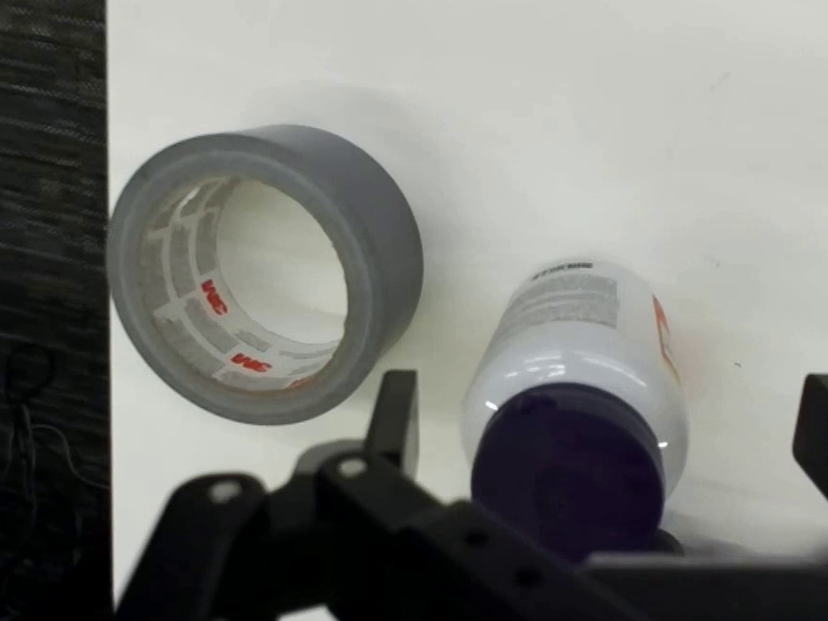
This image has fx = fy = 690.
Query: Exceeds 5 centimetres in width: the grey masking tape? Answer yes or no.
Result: yes
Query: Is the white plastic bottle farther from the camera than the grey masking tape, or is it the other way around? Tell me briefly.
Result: That's the grey masking tape.
